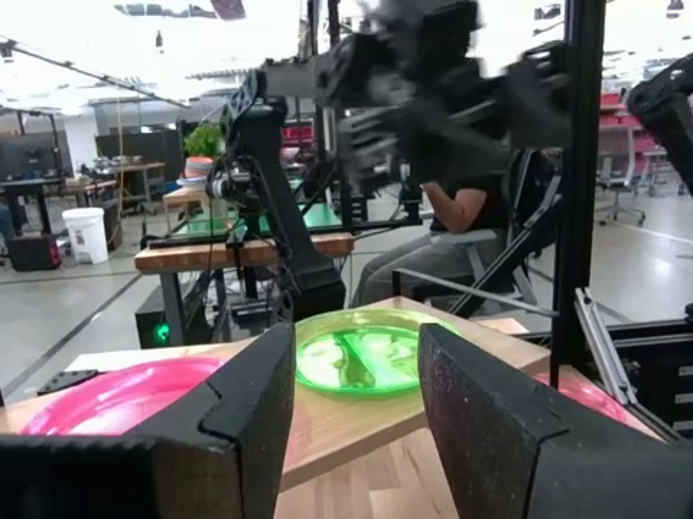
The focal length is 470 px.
> The green plate at [360, 353]: still ahead of the fingertips after they advance 11 centimeters in the direction they face?
[1] Yes
[2] No
1
> For the tool to point directly at the green plate at [360, 353], does it move up or down in the camera picture?
[1] up
[2] down
2
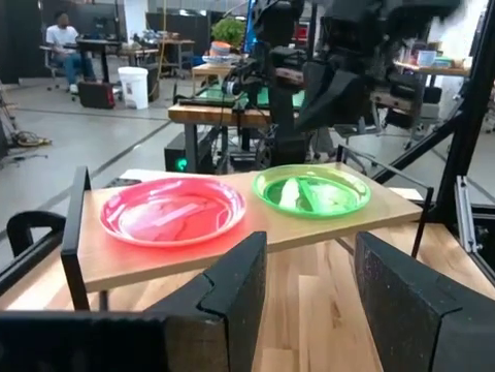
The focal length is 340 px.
> The green plate at [311, 191]: still ahead of the fingertips after they advance 15 centimeters in the direction they face?
[1] No
[2] Yes
2
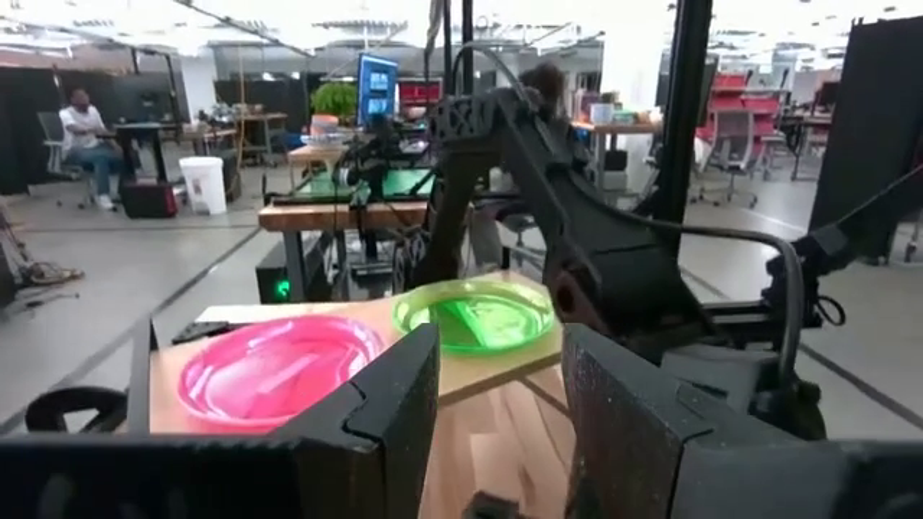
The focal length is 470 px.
> The pink plate at [274, 371]: still ahead of the fingertips after they advance 40 centimeters in the direction they face?
[1] Yes
[2] No
2
